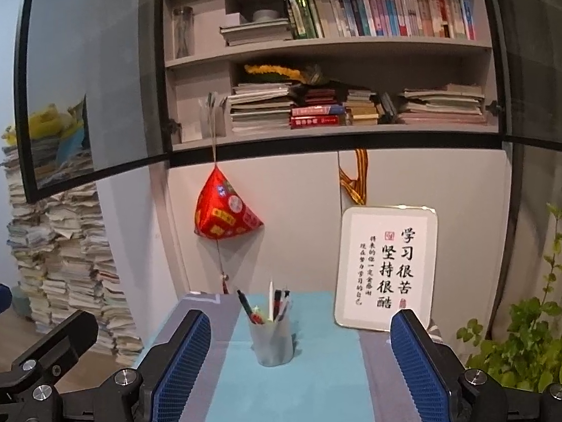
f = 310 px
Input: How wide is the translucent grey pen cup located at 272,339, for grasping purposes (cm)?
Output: about 6.8 centimeters
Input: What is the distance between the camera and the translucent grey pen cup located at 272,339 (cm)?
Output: about 49.2 centimeters
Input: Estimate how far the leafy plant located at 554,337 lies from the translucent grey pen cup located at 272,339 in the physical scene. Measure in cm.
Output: about 65.6 centimeters
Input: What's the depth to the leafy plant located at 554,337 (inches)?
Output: about 21.1 inches
